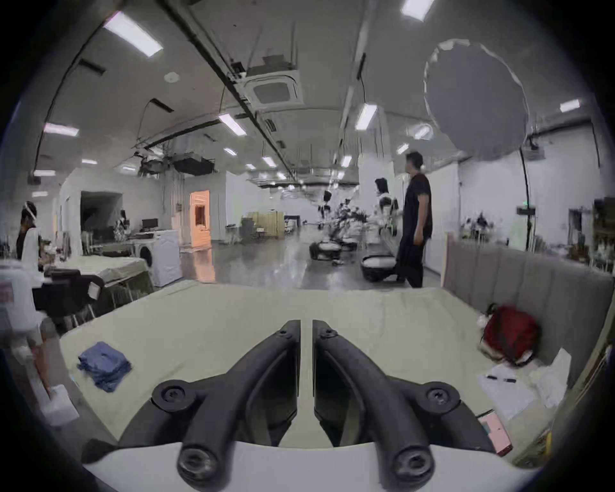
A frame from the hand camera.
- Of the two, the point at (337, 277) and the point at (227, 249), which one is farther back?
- The point at (227, 249).
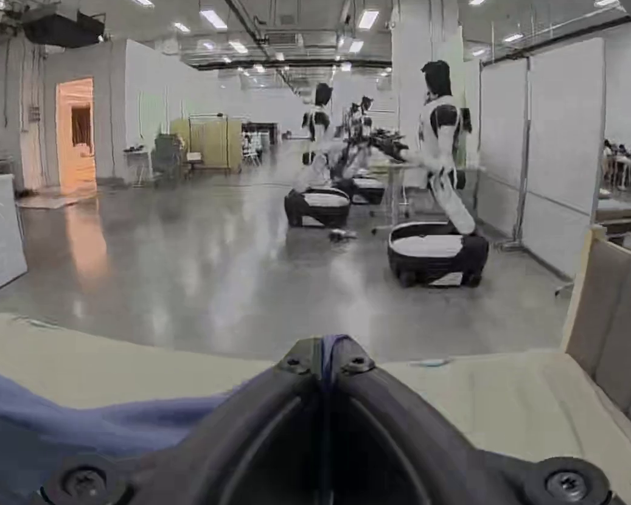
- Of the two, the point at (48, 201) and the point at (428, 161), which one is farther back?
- The point at (48, 201).
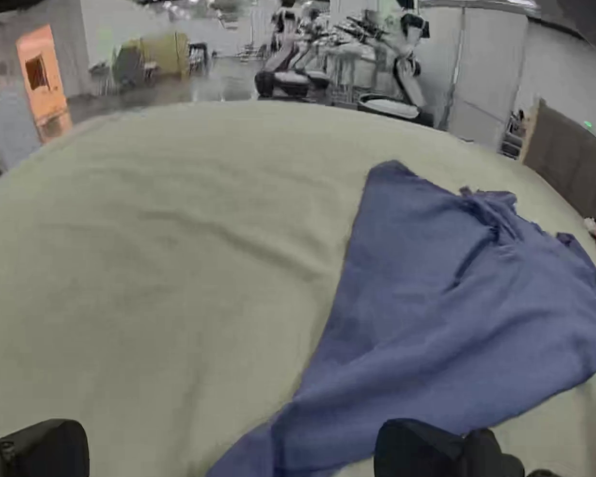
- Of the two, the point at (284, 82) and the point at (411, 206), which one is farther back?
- The point at (284, 82).
